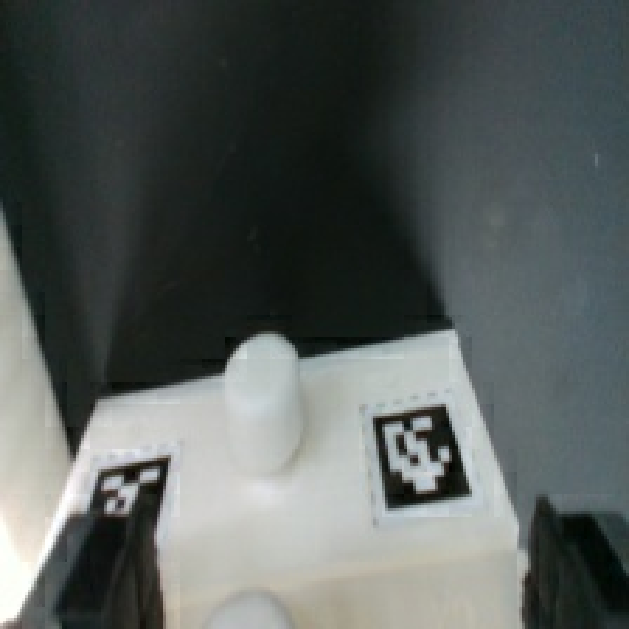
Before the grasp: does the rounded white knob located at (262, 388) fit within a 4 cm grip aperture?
Yes
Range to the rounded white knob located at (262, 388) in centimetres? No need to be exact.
10
